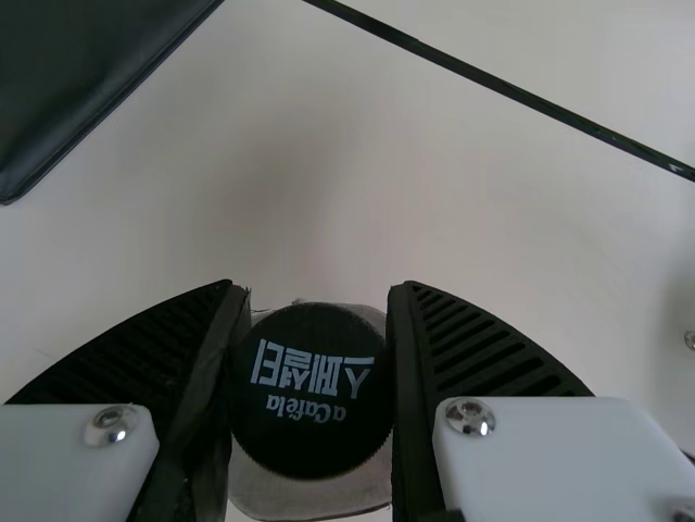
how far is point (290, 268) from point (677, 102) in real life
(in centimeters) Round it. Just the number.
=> 40
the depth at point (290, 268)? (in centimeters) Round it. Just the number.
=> 28
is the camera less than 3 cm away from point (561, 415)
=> no
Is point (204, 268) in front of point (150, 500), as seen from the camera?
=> no
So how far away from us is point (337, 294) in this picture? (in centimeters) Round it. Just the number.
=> 28
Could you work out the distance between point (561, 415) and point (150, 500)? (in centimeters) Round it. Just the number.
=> 6
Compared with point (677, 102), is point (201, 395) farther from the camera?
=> no
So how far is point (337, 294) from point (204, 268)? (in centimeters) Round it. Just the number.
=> 9
